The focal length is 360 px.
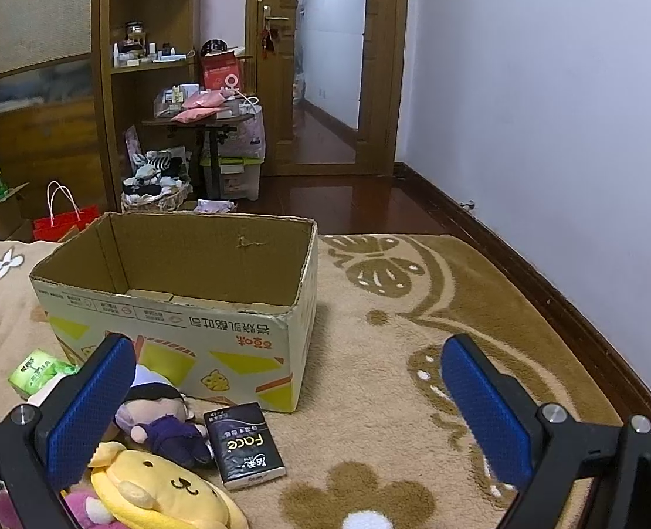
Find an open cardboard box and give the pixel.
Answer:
[185, 295]

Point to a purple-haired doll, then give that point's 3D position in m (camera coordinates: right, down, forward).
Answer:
(162,421), at (-0.114, 0.116, 0.225)

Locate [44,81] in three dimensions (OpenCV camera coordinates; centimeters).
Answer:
(-118.0, -75.7, 104.1)

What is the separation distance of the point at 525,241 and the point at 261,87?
1490mm

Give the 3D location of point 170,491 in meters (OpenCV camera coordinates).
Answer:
(-0.083, 0.132, 0.163)

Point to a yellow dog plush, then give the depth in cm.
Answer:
(168, 494), 16.0 cm

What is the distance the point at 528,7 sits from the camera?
36.57 inches

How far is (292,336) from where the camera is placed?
0.241 metres

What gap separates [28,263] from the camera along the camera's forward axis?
42.4cm

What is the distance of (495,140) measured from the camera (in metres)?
1.320

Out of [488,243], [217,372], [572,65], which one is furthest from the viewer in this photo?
[488,243]

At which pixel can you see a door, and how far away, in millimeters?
[332,37], 1742 millimeters

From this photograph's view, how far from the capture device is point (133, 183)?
124.1 cm

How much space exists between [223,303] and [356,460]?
228 millimetres

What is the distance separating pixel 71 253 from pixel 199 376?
18.4 centimetres

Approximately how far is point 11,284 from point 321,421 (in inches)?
18.42

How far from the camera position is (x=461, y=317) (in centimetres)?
41.1

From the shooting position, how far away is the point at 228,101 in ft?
3.838

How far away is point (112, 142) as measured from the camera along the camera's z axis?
1180 mm

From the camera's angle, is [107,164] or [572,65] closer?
[572,65]

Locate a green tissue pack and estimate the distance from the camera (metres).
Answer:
[36,371], 0.242 metres

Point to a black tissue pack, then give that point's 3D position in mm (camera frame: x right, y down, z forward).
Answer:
[247,444], at (-53, 132, 235)

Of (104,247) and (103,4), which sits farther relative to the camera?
(103,4)
